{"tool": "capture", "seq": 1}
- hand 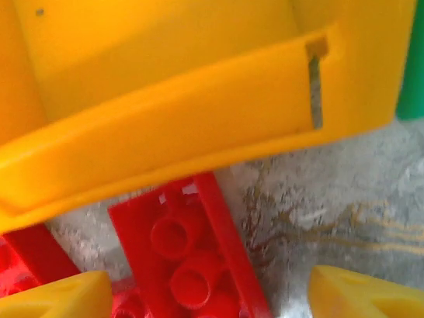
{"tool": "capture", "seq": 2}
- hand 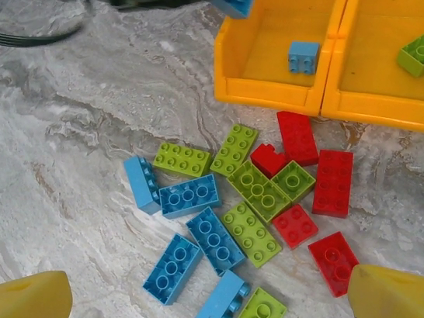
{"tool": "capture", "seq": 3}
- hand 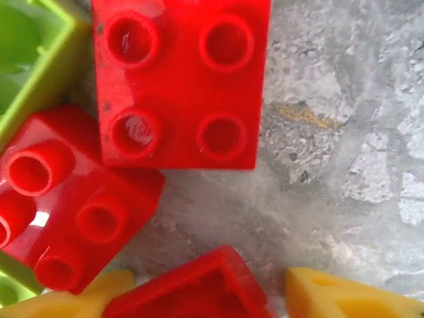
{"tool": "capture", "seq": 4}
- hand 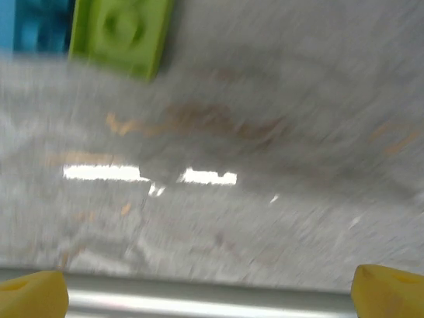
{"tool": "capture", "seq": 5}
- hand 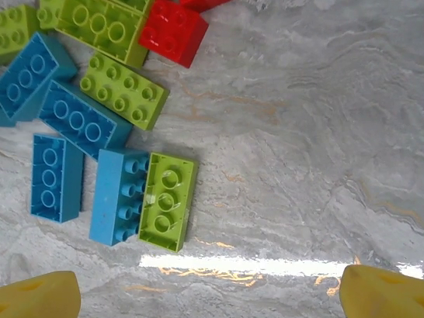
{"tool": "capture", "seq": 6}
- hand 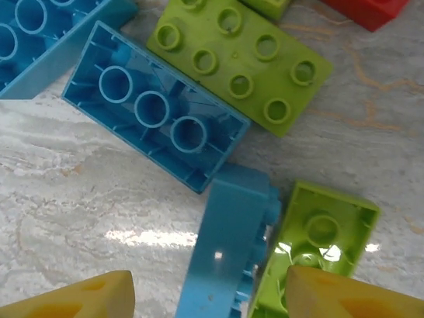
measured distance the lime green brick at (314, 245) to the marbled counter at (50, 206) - 12.5 centimeters
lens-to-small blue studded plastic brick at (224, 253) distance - 10.3 centimeters
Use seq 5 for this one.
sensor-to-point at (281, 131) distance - 19.0 centimeters
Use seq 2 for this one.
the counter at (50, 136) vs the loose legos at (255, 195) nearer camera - the loose legos
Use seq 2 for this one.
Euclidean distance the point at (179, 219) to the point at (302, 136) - 16.3 centimeters
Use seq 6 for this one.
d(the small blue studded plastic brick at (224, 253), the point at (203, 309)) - 2.4 centimeters
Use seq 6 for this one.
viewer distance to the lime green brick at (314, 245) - 11.8 centimeters
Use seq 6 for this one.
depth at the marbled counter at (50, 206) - 14.9 centimeters
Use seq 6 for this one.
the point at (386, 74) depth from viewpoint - 11.4 centimeters
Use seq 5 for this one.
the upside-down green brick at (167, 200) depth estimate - 21.0 centimeters
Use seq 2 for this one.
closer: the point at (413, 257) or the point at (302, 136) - the point at (413, 257)
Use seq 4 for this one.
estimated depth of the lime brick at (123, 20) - 11.0 centimeters
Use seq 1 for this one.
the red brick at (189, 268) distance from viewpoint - 9.1 centimeters
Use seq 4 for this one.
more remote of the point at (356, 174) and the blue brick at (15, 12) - the point at (356, 174)
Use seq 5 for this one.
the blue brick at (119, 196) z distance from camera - 19.5 centimeters
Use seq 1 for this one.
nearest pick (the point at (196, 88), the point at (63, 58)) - the point at (196, 88)
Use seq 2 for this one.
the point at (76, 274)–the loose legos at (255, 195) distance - 22.8 centimeters
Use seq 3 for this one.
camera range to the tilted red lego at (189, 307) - 6.7 centimeters
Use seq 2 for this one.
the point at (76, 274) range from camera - 34.5 centimeters
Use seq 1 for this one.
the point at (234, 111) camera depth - 6.5 centimeters
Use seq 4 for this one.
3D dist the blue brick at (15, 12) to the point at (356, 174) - 13.8 centimeters
